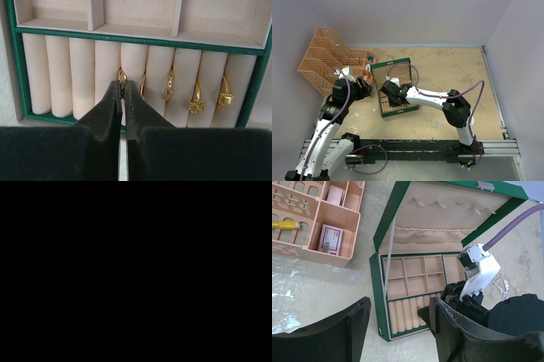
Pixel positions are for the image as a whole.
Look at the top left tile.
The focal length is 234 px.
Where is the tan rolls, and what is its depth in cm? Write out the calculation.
Position in the image: (60, 84)
Edge pixels: (50, 76), (71, 75)
Size in the image = √((71 − 50)² + (76 − 75)²) = 21 px
Physical size ≈ 1.5 cm
Distance = focal length × physical size ÷ size in the image = 234 × 1.5 ÷ 21 = 16.7 cm
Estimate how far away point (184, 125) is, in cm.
15.2
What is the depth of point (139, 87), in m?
0.148
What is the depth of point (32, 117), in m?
0.169
